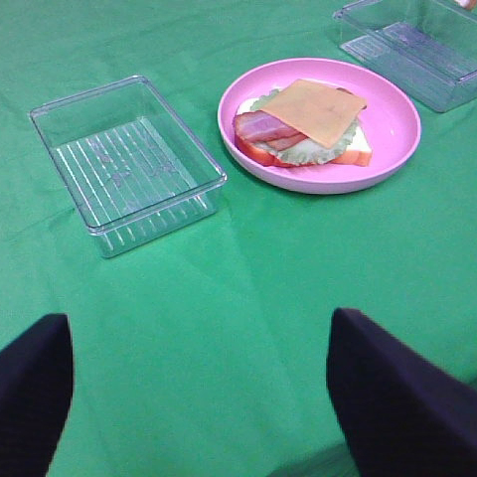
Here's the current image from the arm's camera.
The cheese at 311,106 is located 44 centimeters from the end effector's fingertips.
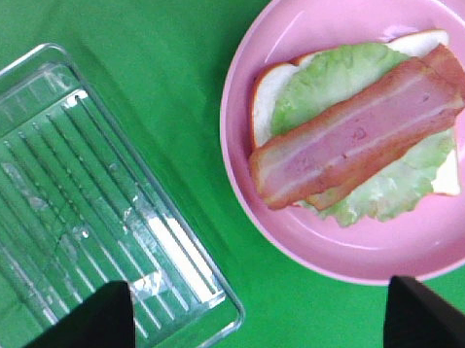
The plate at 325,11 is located 24 centimeters from the end effector's fingertips.
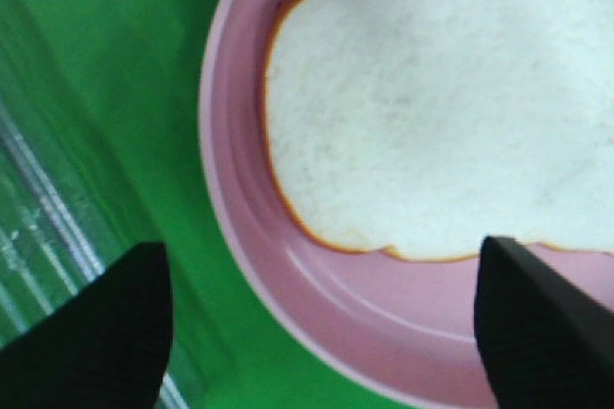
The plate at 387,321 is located 12 centimeters from the end effector's fingertips.
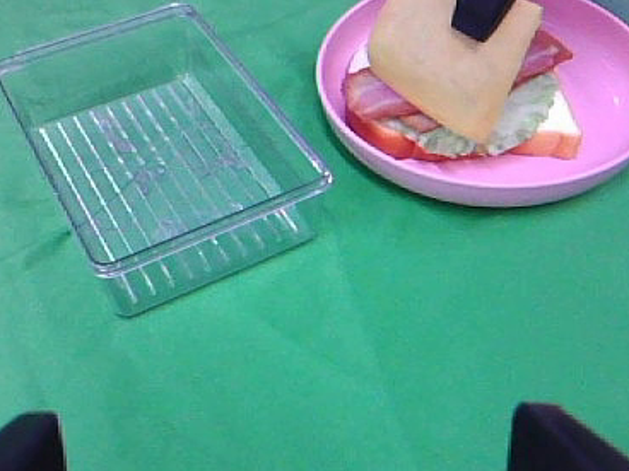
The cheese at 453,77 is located 38 centimeters from the end effector's fingertips.
